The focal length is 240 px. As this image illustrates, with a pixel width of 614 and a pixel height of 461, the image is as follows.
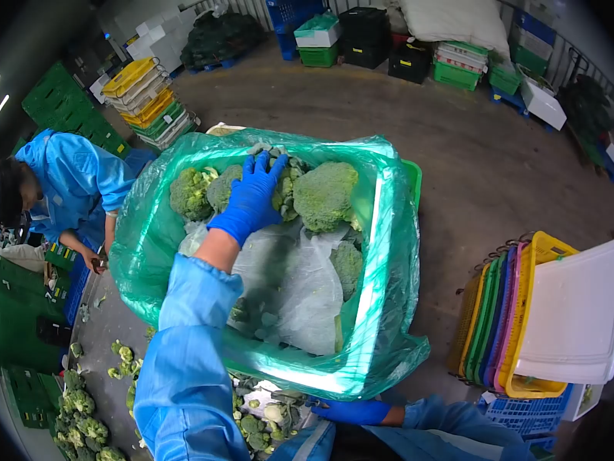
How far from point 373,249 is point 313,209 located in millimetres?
123

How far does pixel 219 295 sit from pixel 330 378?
0.177 metres

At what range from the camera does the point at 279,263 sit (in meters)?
0.475

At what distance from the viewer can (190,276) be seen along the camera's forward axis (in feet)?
0.891

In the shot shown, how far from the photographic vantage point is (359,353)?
0.272m

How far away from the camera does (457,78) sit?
1797 millimetres

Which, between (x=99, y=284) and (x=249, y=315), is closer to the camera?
(x=249, y=315)

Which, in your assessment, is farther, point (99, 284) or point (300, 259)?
point (99, 284)

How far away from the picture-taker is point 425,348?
29.1cm

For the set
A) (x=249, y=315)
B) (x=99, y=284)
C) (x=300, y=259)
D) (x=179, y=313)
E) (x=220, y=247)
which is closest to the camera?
(x=179, y=313)

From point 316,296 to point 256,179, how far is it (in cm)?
23.3

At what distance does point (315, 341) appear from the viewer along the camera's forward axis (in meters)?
0.389

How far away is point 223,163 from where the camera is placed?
0.542 metres

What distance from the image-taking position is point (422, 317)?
1.314 metres

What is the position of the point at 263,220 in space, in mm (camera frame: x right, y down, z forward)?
(-70, -16, 373)

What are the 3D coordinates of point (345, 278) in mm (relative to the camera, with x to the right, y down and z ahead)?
(71, 90, 431)

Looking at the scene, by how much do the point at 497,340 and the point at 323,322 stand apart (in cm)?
77.0

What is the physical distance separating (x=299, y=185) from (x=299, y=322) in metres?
0.243

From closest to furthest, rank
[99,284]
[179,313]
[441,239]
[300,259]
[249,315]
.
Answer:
[179,313] → [249,315] → [300,259] → [99,284] → [441,239]

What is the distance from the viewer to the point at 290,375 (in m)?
0.278

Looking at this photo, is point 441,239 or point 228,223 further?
point 441,239

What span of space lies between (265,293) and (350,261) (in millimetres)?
180

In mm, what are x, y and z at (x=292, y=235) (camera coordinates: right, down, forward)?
(-32, 10, 501)
